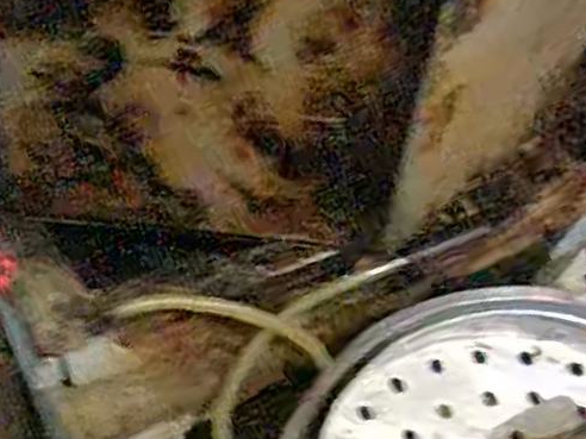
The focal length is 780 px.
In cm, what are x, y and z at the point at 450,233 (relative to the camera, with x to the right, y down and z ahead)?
(18.2, 1.7, 96.3)

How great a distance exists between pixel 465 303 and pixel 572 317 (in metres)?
0.134

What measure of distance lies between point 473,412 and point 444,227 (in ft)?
0.721

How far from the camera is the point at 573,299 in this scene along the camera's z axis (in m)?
1.031

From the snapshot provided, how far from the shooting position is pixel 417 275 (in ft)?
3.216

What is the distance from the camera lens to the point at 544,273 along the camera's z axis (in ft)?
4.557

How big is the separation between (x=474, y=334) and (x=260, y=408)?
0.283m

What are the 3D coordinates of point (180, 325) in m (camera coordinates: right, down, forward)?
(-0.131, 0.122, 0.886)

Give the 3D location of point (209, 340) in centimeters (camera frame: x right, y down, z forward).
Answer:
(-9.8, 14.1, 89.6)

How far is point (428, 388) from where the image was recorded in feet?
3.137

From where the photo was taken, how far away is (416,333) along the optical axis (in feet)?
3.189

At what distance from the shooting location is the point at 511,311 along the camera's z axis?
40.25 inches

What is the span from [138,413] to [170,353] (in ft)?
0.287

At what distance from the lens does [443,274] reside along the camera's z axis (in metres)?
0.990

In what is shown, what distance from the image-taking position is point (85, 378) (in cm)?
81.3

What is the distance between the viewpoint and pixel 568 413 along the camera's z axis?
99.4 cm

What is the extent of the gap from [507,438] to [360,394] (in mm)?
180
